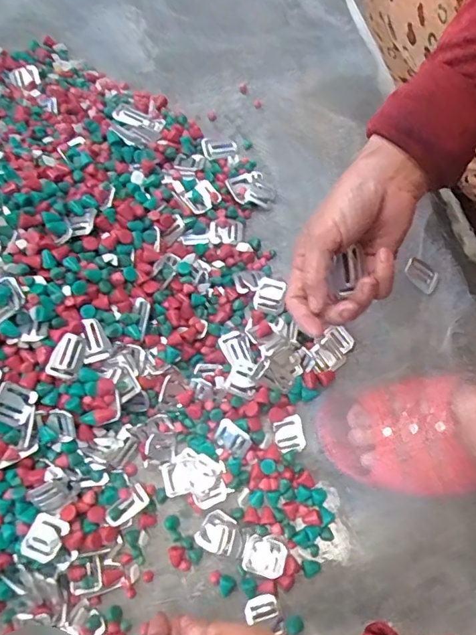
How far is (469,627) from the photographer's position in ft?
1.302

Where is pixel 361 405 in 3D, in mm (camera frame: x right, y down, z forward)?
(114, 81, 448)

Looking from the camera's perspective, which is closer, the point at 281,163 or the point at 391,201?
the point at 391,201

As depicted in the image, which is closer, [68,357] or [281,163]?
[68,357]

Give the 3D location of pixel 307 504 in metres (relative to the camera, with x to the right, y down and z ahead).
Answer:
(0.064, 0.171, 0.444)

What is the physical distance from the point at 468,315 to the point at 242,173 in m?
0.290

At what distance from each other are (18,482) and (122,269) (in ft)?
0.695

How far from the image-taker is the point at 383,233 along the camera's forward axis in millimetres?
355

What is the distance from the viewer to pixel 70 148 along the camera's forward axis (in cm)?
54.1

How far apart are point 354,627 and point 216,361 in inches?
10.27

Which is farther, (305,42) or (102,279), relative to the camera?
(305,42)

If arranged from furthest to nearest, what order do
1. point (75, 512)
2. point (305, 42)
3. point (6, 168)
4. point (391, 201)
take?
1. point (305, 42)
2. point (6, 168)
3. point (75, 512)
4. point (391, 201)

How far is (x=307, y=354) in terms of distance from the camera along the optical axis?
0.479m

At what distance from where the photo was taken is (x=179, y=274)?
0.501m

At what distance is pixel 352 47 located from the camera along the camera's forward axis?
0.617 m

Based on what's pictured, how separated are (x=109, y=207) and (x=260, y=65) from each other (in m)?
0.284

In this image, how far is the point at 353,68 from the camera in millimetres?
605

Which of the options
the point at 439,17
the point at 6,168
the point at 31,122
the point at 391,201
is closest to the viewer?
the point at 391,201

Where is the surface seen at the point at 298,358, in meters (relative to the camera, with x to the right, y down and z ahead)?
(0.060, 0.041, 0.479)

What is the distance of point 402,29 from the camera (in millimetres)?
412

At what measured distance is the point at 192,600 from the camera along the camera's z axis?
0.430 meters

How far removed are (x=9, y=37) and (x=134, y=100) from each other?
18.9 centimetres

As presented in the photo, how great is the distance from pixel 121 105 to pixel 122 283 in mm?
257
